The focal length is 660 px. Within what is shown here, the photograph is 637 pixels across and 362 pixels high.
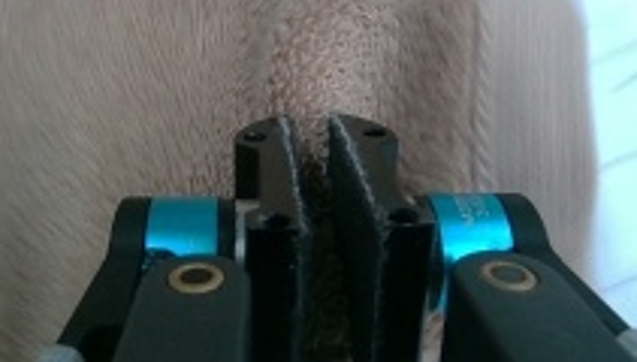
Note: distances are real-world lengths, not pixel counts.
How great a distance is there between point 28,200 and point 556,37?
0.106 metres

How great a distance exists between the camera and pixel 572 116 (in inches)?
4.76

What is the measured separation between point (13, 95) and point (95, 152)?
2.3 centimetres

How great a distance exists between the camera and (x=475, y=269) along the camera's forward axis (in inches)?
3.01

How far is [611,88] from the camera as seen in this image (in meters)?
0.135

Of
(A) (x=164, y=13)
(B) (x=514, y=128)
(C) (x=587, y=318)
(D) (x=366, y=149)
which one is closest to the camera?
(C) (x=587, y=318)

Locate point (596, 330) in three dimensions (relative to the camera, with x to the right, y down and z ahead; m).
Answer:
(0.026, 0.014, 0.067)

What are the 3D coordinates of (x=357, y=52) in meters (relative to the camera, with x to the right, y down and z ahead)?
(0.007, -0.025, 0.126)

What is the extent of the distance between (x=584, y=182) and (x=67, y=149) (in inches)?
3.82

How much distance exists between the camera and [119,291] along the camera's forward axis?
76mm

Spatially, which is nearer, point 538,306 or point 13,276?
point 538,306

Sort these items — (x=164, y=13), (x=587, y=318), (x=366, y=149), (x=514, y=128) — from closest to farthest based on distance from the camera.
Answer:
(x=587, y=318), (x=366, y=149), (x=514, y=128), (x=164, y=13)

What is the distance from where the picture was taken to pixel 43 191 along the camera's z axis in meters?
0.126

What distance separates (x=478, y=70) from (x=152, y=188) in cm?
6.4

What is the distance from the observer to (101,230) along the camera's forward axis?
12.0 cm

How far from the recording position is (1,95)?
0.434 feet

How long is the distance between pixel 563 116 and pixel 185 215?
0.071 meters

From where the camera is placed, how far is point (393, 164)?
0.308ft

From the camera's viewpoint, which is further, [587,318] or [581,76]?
[581,76]

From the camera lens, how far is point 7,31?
0.138m

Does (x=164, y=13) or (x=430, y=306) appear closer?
(x=430, y=306)

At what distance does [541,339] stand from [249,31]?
89mm

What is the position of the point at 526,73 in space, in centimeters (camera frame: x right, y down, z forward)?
(3.7, -1.9, 12.2)
